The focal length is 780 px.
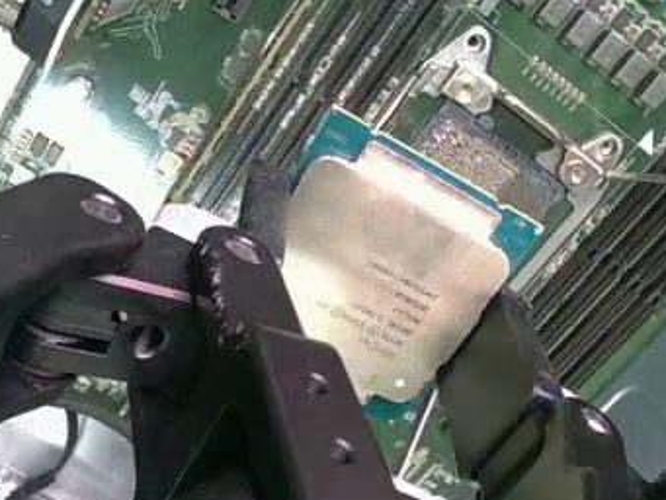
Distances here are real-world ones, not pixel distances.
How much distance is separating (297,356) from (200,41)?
178mm

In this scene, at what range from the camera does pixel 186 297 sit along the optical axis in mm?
105

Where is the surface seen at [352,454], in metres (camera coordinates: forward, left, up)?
(0.076, -0.002, -0.021)

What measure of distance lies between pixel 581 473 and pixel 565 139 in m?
0.17

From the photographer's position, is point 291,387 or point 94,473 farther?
point 94,473

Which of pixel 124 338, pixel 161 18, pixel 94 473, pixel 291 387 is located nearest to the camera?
pixel 291 387

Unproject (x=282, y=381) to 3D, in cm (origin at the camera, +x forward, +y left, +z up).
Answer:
(8.1, 0.5, -1.4)

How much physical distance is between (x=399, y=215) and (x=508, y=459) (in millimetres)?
46

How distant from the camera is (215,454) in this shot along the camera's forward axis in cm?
8.8

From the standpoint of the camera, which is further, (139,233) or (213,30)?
(213,30)

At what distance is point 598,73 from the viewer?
9.78 inches

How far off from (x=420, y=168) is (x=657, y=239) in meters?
0.16

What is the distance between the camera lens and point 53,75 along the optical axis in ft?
0.81

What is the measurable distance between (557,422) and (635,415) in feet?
0.57

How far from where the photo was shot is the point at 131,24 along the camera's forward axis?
0.24 metres

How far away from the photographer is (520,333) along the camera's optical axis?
13.7 cm

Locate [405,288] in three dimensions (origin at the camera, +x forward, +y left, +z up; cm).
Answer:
(14.3, -1.3, -0.7)

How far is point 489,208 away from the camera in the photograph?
0.14 meters

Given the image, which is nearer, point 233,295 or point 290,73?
point 233,295

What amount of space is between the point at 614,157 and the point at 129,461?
22.2 centimetres

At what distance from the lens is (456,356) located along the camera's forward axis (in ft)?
0.49

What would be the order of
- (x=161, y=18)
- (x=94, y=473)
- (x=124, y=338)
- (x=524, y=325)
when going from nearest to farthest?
(x=124, y=338) < (x=524, y=325) < (x=161, y=18) < (x=94, y=473)

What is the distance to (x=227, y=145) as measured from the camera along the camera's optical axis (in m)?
0.25
